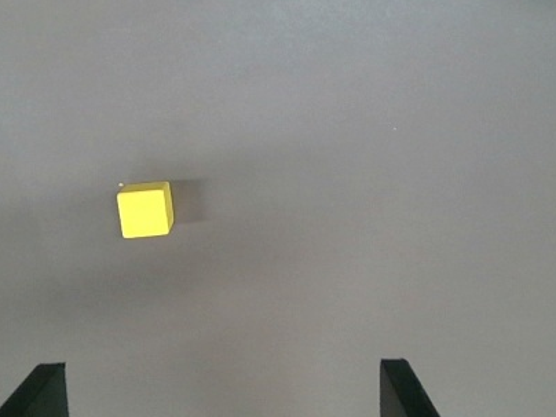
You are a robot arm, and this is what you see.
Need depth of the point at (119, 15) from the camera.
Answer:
It's 21.5 in away.
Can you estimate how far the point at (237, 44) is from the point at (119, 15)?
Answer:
Around 5.1 in.
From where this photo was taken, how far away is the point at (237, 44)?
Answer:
About 22.0 in from the camera.
